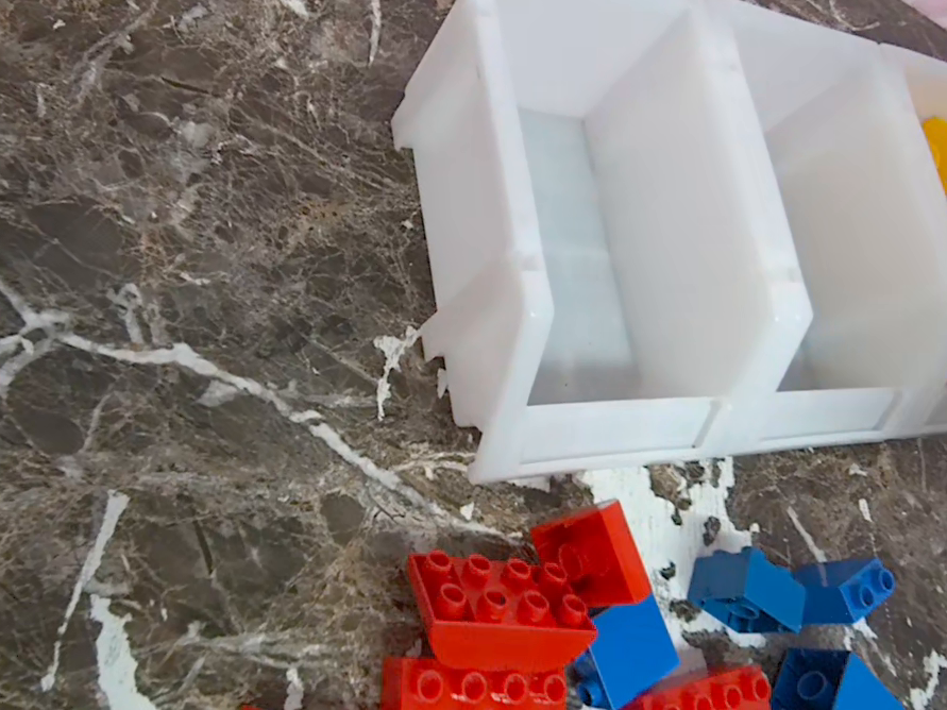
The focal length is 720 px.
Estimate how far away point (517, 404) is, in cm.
23.7
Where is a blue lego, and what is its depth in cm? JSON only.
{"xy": [633, 655], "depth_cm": 27.6}
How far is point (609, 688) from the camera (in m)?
0.27
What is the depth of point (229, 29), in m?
0.29
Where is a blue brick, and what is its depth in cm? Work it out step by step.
Pixel: (846, 588)
Edges: (805, 598), (894, 585)
Apparent size = sqrt((894 - 805)^2 + (598 - 585)^2) = 90 px
True size ≈ 4.0 cm
Distance from the camera = focal length * true size / apparent size = 720 * 4.0 / 90 = 32.0 cm
